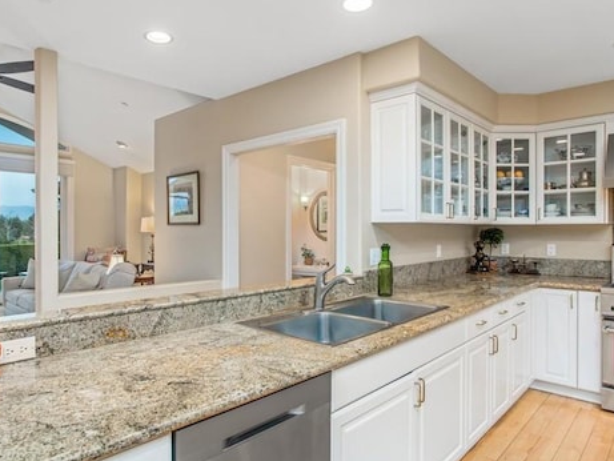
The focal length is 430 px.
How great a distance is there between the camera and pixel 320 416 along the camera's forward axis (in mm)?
1413

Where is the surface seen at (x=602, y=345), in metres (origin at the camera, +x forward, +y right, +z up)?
(3.14, 2.10, -0.82)

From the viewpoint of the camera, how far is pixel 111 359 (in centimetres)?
146

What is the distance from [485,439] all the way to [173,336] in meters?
2.11

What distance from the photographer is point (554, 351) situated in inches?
134

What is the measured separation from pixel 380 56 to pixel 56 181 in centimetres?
226

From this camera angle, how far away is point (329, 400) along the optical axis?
1.45 m

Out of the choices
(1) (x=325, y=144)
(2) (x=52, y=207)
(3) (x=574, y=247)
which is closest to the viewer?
(2) (x=52, y=207)

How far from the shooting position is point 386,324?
6.64 ft

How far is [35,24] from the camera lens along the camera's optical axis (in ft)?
7.75

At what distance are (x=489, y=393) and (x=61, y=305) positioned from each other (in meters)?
2.91

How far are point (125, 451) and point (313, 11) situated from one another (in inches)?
84.3

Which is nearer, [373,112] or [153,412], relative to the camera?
[153,412]

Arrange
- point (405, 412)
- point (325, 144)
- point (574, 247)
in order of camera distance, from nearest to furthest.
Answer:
point (405, 412) → point (574, 247) → point (325, 144)

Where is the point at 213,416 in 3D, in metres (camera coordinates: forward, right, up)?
(1.10, -0.25, -0.49)

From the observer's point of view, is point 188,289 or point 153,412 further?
point 188,289

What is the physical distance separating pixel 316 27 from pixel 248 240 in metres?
2.17

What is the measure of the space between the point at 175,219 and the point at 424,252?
2496mm

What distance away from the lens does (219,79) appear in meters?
3.28

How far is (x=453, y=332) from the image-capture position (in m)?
2.23

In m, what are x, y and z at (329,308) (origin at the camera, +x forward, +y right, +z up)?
(2.38, 0.12, -0.44)

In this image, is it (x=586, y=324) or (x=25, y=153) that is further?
(x=25, y=153)

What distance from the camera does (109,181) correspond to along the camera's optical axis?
28.4 feet
